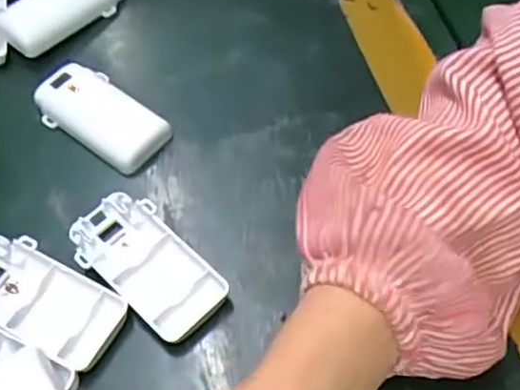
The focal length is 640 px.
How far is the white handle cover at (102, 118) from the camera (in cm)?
41.8
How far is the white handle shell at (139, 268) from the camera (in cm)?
36.2
